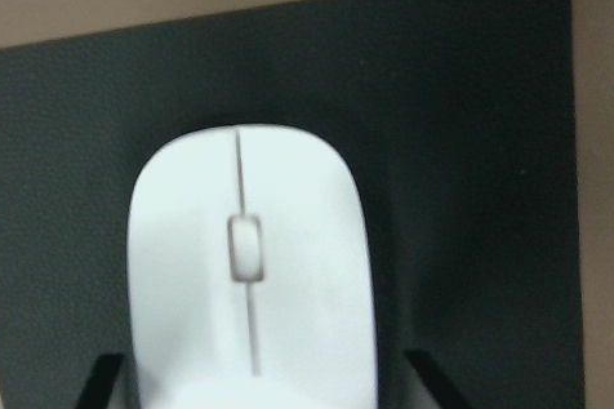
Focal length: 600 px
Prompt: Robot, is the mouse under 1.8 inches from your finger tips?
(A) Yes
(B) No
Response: (A)

